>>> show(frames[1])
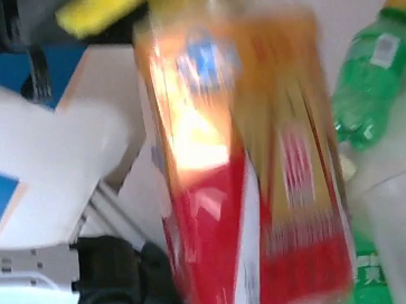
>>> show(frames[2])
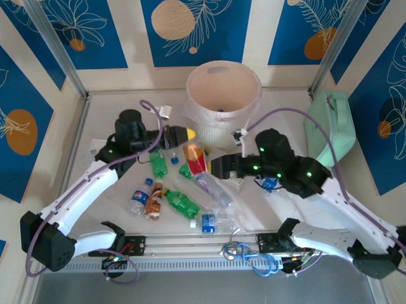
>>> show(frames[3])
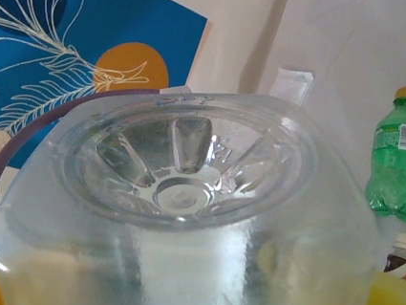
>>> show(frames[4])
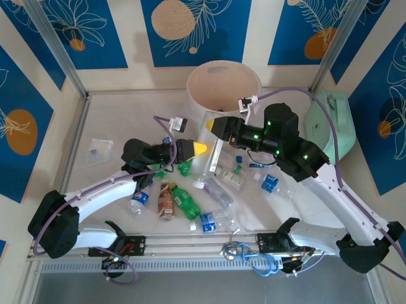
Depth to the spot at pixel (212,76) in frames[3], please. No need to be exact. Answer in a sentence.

Its depth is about 82 centimetres.

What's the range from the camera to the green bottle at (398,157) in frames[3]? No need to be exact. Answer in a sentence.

The depth is 43 centimetres.

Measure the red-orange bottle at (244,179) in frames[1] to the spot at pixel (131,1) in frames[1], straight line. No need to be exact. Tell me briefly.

~6 centimetres

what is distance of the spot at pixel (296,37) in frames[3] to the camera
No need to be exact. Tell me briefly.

Approximately 73 centimetres.

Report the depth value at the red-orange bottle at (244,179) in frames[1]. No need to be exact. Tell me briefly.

Somewhere near 12 centimetres.

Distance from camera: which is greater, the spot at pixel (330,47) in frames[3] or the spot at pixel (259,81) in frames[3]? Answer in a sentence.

The spot at pixel (259,81) in frames[3], it's more distant.

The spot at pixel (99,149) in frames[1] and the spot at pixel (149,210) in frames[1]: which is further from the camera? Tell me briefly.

Probably the spot at pixel (99,149) in frames[1].

